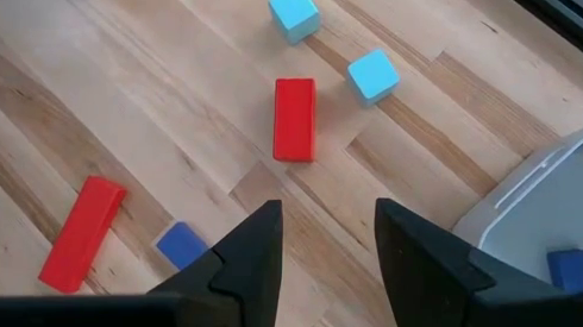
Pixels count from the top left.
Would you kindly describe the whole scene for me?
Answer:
Coloured blocks are spread over a wood-grain surface, seen from above with two black gripper fingers at the bottom. A pale grey or white container sits at the right edge with something blue inside it. A dark object is partly visible in the top right corner.
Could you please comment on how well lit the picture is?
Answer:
The surface is well lit, with the colours easy to make out.
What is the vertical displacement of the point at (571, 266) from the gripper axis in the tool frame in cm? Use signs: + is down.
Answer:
11.9
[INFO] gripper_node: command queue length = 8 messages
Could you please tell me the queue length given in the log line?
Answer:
8 messages
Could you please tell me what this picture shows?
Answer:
It shows a gripper's dark jaws over a wooden surface with red, light blue and dark blue blocks scattered on it, next to a pale container.
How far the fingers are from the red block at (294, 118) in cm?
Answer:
18.2
